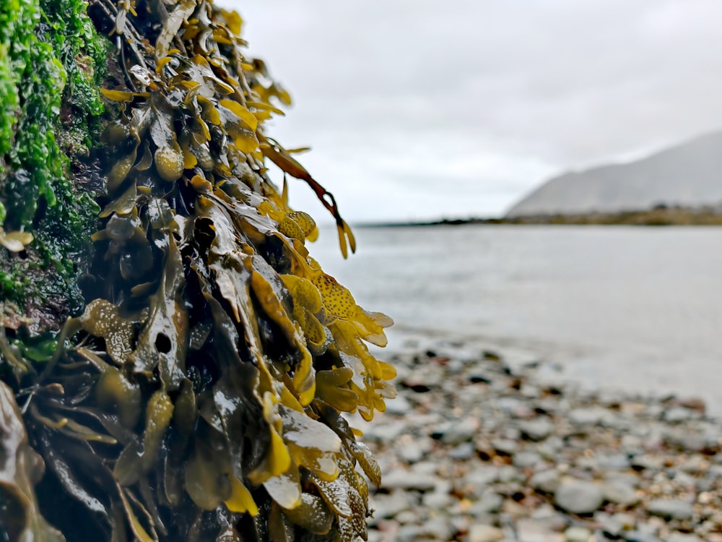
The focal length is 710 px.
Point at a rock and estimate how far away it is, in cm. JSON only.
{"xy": [409, 480], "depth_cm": 136.0}
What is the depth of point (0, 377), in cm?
57.7
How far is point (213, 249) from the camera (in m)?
0.63
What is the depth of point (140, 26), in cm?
70.0
